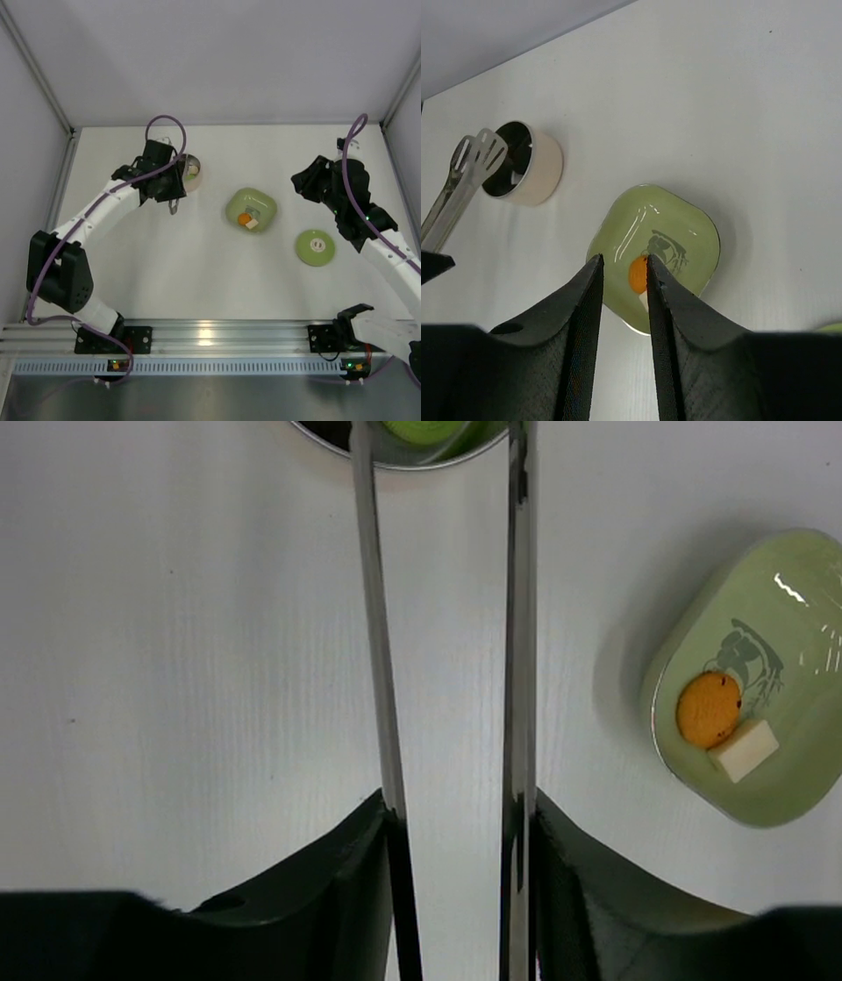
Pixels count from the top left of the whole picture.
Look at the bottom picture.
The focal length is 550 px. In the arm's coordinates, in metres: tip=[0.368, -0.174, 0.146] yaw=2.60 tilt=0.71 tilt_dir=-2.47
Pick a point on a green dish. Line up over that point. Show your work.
Green dish: pixel (798, 673)
Spot straight below the gripper: (386, 715)
Error right in the image ≈ 0.246 m
Error up in the image ≈ 0.012 m
Image right, in the arm's axes = (cos(yaw), sin(yaw)) = (cos(2.60), sin(2.60)) = (-0.857, 0.516)
Image up, in the arm's axes = (-sin(yaw), cos(yaw)) = (-0.516, -0.857)
Move = error right × image right + error up × image up = 0.246 × (-0.857, 0.516) + 0.012 × (-0.516, -0.857) = (-0.217, 0.117) m
Goal = tip + move = (0.368, -0.174) + (-0.217, 0.117) = (0.151, -0.057) m
Length of the move = √((-0.217)² + 0.117²) = 0.247 m
Lined up already (within 0.02 m)? 0.247 ≥ 0.02, so no
